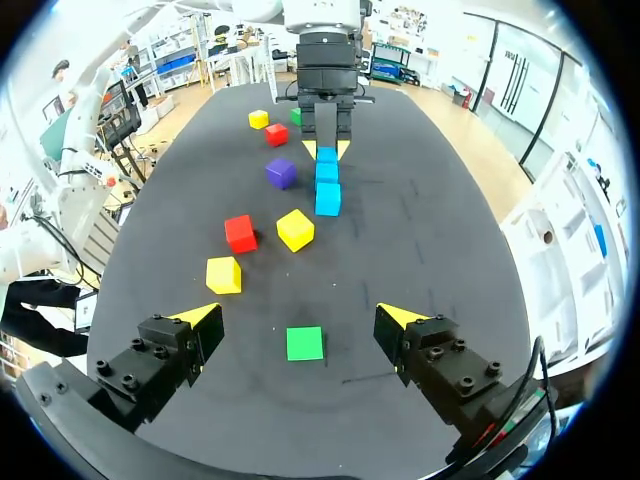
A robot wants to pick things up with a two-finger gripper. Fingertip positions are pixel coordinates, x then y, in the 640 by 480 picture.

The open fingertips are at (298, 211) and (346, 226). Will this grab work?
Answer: No

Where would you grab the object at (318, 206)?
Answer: [[307, 202], [346, 205]]

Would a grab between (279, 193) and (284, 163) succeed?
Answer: Yes

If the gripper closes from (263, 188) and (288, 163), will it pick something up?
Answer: Yes

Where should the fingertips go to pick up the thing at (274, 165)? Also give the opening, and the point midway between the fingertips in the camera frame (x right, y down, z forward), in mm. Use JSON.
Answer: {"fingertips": [[261, 185], [300, 169]], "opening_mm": 65, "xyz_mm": [-37, -83, 305]}

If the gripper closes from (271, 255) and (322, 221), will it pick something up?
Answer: Yes

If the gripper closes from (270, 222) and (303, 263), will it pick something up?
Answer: Yes

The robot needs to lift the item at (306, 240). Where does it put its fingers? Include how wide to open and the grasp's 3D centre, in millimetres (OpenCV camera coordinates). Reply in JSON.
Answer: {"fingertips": [[288, 209], [305, 265]], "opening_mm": 80, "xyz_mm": [-12, 2, 250]}

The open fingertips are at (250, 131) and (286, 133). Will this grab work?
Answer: No

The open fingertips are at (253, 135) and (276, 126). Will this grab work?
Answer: No

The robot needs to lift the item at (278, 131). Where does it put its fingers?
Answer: [[264, 143], [289, 134]]

